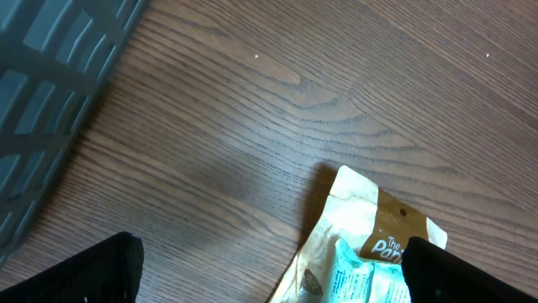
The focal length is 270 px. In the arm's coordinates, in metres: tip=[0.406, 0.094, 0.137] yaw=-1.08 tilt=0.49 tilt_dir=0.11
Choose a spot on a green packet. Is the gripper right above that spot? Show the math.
Green packet: at (365, 281)
Where the gripper would land: (236, 189)
Error right in the image: about 0.089 m
Error up in the image: about -0.061 m
Image right, in the arm's axes = (cos(yaw), sin(yaw)) = (cos(-1.08), sin(-1.08)) = (0.471, -0.882)
Image up, in the arm's axes = (-sin(yaw), cos(yaw)) = (0.882, 0.471)
Move = error right * image right + error up * image up = 0.089 * (0.471, -0.882) + (-0.061) * (0.882, 0.471) = (-0.012, -0.107) m
Goal = tip + move = (0.406, 0.094) + (-0.012, -0.107) = (0.394, -0.013) m
Distance to move = sqrt((-0.012)^2 + (-0.107)^2) = 0.108 m
Lined up (within 0.02 m)? 0.108 >= 0.02, so no
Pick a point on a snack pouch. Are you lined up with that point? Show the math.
Snack pouch: at (365, 218)
Where the gripper would land: (236, 189)
Error right in the image: about 0.099 m
Error up in the image: about -0.020 m
Image right, in the arm's axes = (cos(yaw), sin(yaw)) = (cos(-1.08), sin(-1.08)) = (0.471, -0.882)
Image up, in the arm's axes = (-sin(yaw), cos(yaw)) = (0.882, 0.471)
Move = error right * image right + error up * image up = 0.099 * (0.471, -0.882) + (-0.020) * (0.882, 0.471) = (0.029, -0.097) m
Goal = tip + move = (0.406, 0.094) + (0.029, -0.097) = (0.435, -0.003) m
Distance to move = sqrt(0.029^2 + (-0.097)^2) = 0.101 m
Lined up (within 0.02 m)? 0.101 >= 0.02, so no
